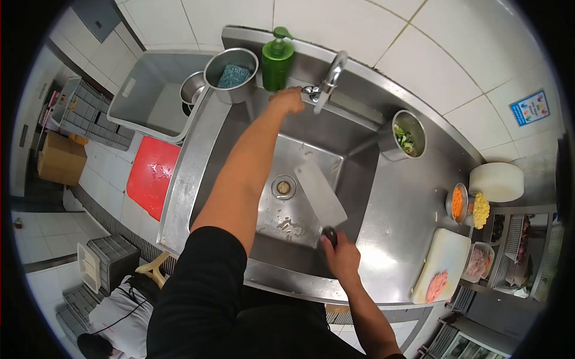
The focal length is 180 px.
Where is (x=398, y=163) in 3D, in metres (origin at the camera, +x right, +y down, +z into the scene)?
(0.382, -0.058, 0.568)

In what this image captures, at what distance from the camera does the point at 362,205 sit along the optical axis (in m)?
0.56

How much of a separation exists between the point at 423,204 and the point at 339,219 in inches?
15.53

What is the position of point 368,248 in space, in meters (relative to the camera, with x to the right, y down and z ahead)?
(0.252, 0.223, 0.528)

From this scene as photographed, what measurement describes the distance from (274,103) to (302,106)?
104 millimetres

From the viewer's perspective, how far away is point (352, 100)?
544 mm

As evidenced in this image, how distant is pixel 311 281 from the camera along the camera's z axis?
1.660ft

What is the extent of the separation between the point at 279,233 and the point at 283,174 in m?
0.29

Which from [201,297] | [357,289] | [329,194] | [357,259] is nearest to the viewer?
[201,297]

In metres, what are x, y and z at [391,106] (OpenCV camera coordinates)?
(0.340, -0.247, 0.516)

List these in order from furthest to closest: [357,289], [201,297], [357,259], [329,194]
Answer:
1. [329,194]
2. [357,259]
3. [357,289]
4. [201,297]

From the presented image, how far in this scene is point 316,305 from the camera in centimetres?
51.8

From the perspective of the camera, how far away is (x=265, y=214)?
0.86 meters

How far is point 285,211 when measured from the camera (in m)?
0.88

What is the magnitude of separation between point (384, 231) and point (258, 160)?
18.85 inches

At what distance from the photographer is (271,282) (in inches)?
19.30

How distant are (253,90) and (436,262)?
970mm

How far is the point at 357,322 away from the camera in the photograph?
318mm

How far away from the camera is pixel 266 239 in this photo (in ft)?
2.73

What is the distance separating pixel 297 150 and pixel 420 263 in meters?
0.78

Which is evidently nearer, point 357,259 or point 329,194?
point 357,259

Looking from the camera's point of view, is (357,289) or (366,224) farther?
(366,224)

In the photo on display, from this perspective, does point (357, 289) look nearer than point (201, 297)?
No
